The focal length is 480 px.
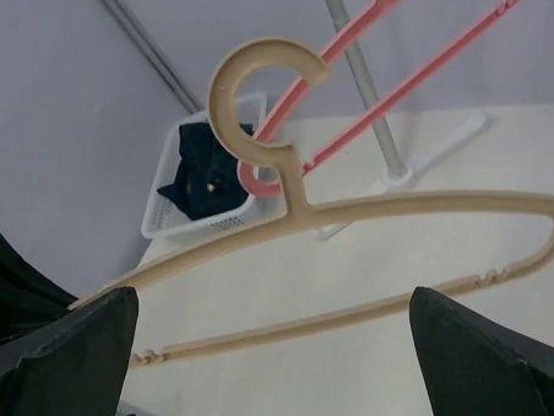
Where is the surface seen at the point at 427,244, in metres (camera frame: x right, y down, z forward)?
(0.242, 0.060, 0.770)

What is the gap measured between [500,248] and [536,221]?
66 mm

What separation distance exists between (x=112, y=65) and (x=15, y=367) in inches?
41.32

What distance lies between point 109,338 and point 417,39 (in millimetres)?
818

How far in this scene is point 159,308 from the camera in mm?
965

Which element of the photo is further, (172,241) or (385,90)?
(172,241)

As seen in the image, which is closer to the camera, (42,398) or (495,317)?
(42,398)

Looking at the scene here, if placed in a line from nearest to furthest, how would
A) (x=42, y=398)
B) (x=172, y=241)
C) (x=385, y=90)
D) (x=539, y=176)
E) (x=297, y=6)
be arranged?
1. (x=42, y=398)
2. (x=539, y=176)
3. (x=297, y=6)
4. (x=385, y=90)
5. (x=172, y=241)

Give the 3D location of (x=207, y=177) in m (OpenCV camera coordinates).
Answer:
(-0.136, -0.059, 0.952)

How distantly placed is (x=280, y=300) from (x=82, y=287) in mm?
448

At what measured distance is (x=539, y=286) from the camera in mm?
650

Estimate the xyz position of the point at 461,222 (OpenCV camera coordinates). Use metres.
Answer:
(0.295, 0.024, 0.765)

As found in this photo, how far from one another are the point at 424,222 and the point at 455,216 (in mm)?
50

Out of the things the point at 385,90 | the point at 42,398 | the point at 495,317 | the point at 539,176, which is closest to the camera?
the point at 42,398

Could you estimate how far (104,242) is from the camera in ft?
3.41

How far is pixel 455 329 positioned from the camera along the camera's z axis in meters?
0.11

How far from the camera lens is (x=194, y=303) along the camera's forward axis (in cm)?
92.8

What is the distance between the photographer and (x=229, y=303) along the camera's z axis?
2.907 ft

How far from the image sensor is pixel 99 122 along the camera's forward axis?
1.02 meters

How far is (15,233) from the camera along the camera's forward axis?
88.3 cm

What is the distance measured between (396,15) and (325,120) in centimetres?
31.7

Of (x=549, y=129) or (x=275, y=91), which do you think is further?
(x=275, y=91)

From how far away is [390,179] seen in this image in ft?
2.80
